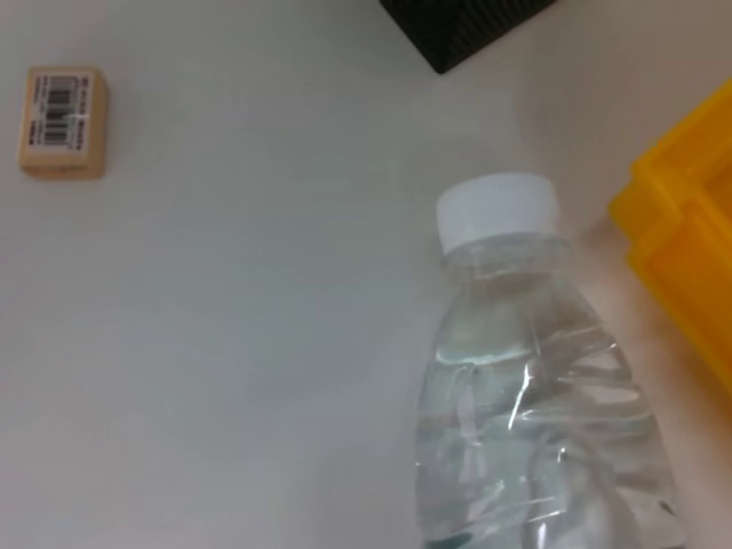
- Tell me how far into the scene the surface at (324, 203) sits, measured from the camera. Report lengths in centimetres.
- About 21.5cm from the camera.
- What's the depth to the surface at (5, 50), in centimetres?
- About 22.4cm from the camera.
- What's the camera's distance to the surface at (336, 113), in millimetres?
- Depth: 223mm.
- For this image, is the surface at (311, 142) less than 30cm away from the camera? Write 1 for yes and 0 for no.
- 1
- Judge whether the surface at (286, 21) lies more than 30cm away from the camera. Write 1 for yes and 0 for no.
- 0
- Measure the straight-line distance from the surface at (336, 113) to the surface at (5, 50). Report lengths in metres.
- I get 0.108m.
